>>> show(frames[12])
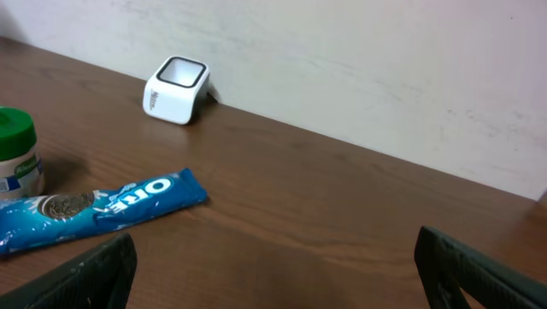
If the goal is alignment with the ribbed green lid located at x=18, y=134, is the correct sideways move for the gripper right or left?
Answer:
left
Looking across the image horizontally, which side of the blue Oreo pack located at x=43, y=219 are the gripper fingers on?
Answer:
right
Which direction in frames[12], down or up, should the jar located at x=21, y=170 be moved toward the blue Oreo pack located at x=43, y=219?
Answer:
down
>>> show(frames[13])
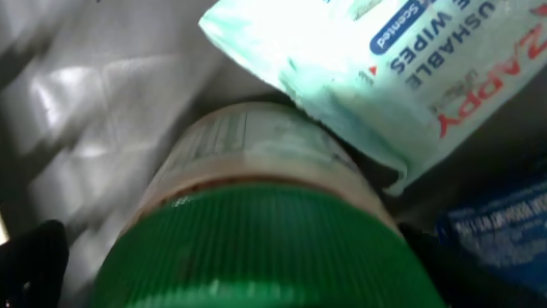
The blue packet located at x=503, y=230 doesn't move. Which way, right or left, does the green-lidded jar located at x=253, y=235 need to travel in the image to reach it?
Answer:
right
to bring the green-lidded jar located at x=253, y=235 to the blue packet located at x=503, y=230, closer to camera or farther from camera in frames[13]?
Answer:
farther
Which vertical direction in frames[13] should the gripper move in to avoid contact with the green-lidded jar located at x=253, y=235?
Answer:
down
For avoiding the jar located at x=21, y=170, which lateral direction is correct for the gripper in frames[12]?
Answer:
right
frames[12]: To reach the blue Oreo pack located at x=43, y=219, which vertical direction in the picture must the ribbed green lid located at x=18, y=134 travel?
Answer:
down
